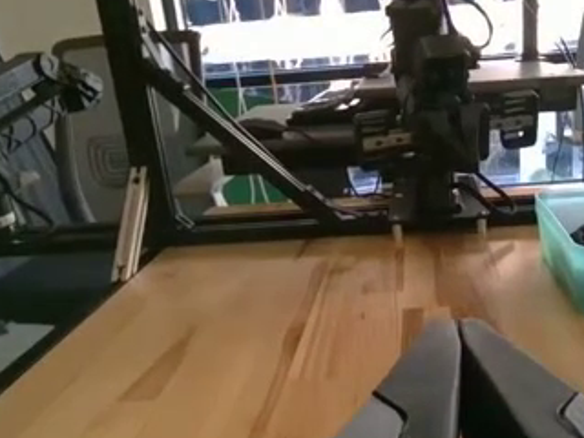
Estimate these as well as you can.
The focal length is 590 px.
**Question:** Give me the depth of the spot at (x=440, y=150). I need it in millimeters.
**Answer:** 580

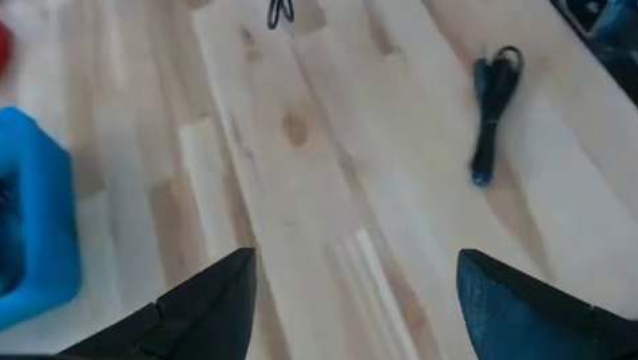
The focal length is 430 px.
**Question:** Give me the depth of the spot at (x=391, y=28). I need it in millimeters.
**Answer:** 428

